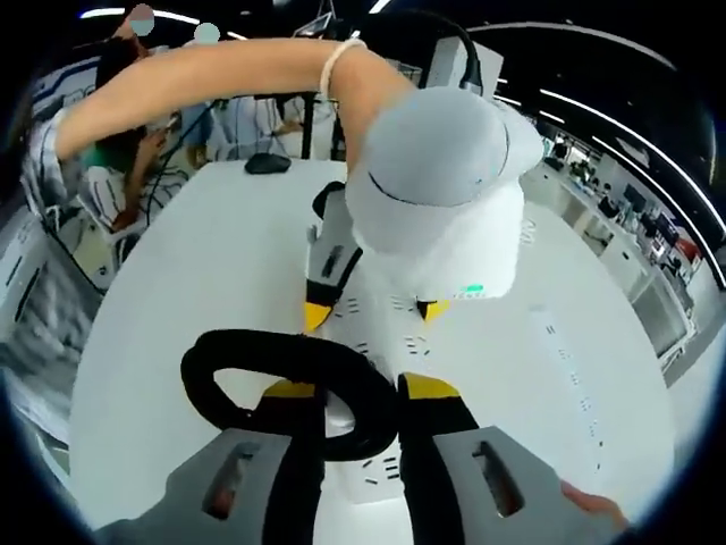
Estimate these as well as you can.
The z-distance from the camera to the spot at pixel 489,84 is 281.0cm.
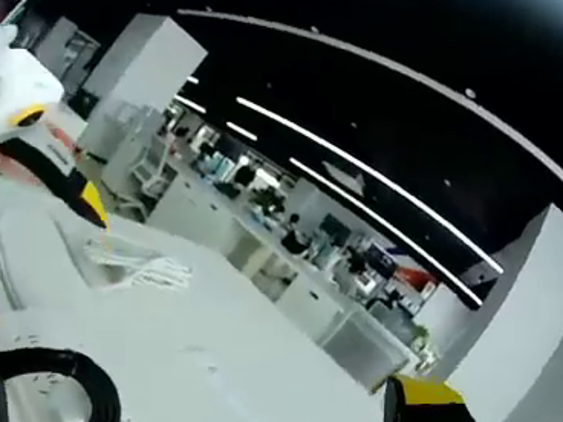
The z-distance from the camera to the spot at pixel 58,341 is 22.6cm.
